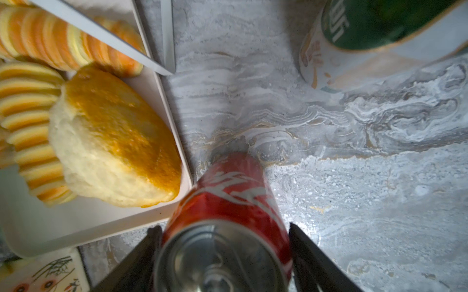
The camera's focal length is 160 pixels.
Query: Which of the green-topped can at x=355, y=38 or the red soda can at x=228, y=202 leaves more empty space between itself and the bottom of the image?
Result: the green-topped can
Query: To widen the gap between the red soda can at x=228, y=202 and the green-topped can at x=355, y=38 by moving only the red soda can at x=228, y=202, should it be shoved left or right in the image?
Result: left
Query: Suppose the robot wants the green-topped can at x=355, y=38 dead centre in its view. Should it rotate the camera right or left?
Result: right
